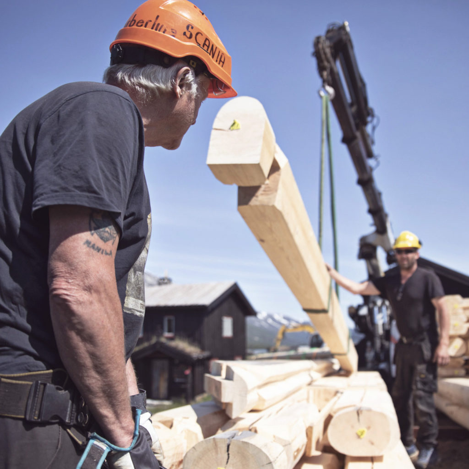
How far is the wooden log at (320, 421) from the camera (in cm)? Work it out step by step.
Opposite edges: (336, 392), (313, 456)
Real span ≈ 39.8 cm
Span in pixels = √((336 - 313)² + (456 - 392)²) = 68 px
Focal length ≈ 430 px
Depth = focal length · real span / span in pixels = 430 · 39.8 / 68 = 251.7 cm
